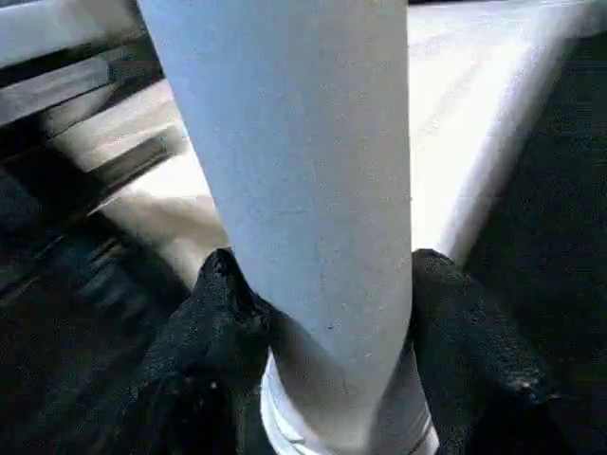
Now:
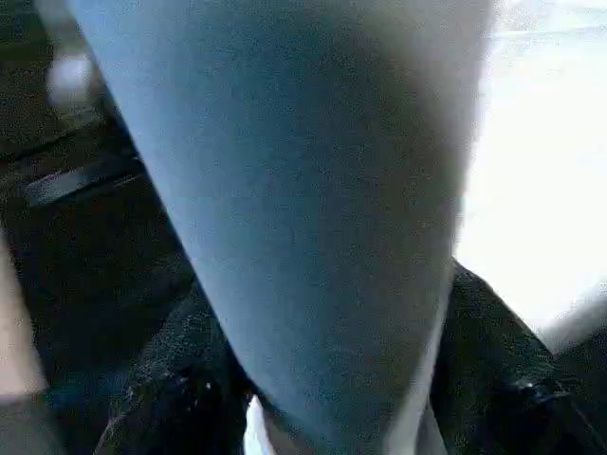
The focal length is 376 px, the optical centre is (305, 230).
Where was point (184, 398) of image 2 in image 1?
on the gripper
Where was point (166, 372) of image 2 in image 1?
on the gripper
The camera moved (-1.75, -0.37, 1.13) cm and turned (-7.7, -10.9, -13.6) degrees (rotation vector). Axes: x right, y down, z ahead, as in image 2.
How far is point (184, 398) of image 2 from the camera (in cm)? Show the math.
In image 1: it moves with the camera, so can't triangulate
Depth by eye ≈ 6.1 cm
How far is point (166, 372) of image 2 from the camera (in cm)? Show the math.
In image 1: it moves with the camera, so can't triangulate
Depth by eye ≈ 6.3 cm
